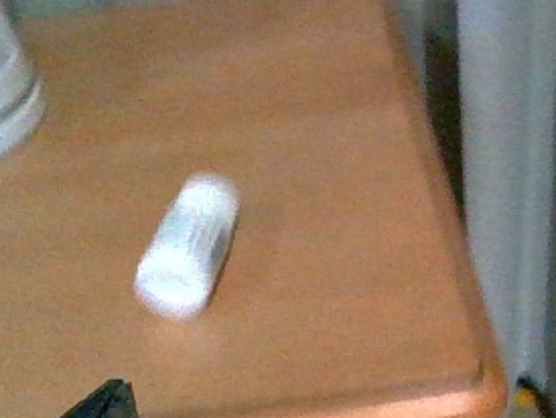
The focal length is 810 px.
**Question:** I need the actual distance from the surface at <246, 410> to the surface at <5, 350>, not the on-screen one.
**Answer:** My estimate is 0.108 meters.

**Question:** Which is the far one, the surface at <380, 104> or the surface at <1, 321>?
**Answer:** The surface at <380, 104> is more distant.

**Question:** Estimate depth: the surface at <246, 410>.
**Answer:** I'd estimate 0.292 meters.

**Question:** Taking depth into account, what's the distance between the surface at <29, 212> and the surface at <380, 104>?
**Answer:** Approximately 0.188 meters.

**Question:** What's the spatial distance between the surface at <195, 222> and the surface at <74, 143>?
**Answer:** Around 0.135 meters, point to point.

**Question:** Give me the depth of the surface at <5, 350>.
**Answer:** The depth is 0.338 meters.

